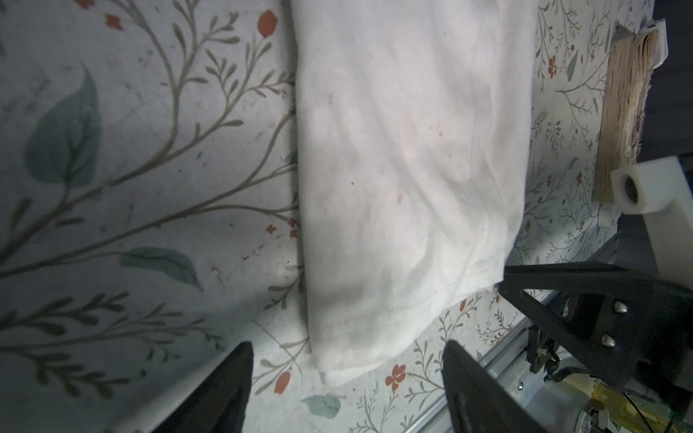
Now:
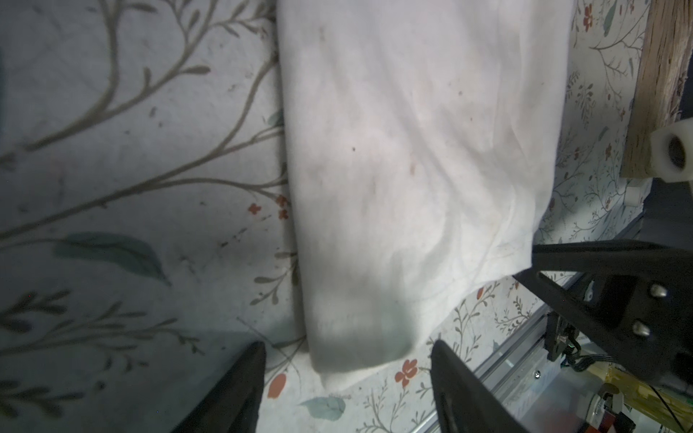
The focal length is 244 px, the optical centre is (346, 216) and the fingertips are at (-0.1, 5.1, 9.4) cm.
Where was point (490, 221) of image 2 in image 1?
[466, 241]
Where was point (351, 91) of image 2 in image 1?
[351, 139]
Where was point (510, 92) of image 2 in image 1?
[484, 132]
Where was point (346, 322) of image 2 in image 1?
[343, 326]
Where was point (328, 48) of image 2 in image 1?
[335, 109]
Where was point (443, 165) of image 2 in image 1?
[425, 194]
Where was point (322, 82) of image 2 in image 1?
[329, 133]
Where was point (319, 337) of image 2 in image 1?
[320, 338]
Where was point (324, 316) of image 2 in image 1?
[324, 320]
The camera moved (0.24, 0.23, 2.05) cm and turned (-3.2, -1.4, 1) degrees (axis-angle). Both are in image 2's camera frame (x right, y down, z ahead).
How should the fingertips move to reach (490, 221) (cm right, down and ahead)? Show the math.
Match in image 1: (466, 241)
Lens distortion: small
Corrected for the turn = (466, 241) rotated by (3.2, 1.4, -1) degrees = (473, 225)
Disparity in x = 473 - 490 = -17 px
Pixels from centre = 473 - 346 = 127 px
Depth = (focal length * move right - pixels from centre * move ahead) / disparity = (244 * 0.24 - 127 * 2.05) / (-17) = (58.56 - 260.35) / (-17) = -201.79 / (-17) = 11.9 cm
Right of the camera = (x - centre x) * depth / focal length = (490 - 346) * 11.9 / 244 = 7.0 cm
Down from the camera = (y - centre y) * depth / focal length = (221 - 216) * 11.9 / 244 = 0.2 cm
Offset = (right, down, depth) - fingertips = (7.0, 0.2, 11.9) - (-0.1, 5.1, 9.4) = (7.1, -4.9, 2.5) cm
Between the fingers? no
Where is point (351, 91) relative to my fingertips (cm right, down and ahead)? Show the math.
Match in image 1: (351, 139)
Lens distortion: small
Corrected for the turn = (351, 139) rotated by (3.2, 1.4, -1) degrees = (356, 124)
Disparity in y = 124 - 91 = 33 px
Pixels from centre = 124 - 216 = -92 px
Depth = (focal length * move down - pixels from centre * move ahead) / disparity = (244 * 0.23 - (-92) * 2.05) / 33 = (56.12 - (-188.6)) / 33 = 244.72 / 33 = 7.4 cm
Right of the camera ~ 0.1 cm
Down from the camera ~ -3.6 cm
Offset = (right, down, depth) - fingertips = (0.1, -3.6, 7.4) - (-0.1, 5.1, 9.4) = (0.2, -8.7, -2.0) cm
Between the fingers? no
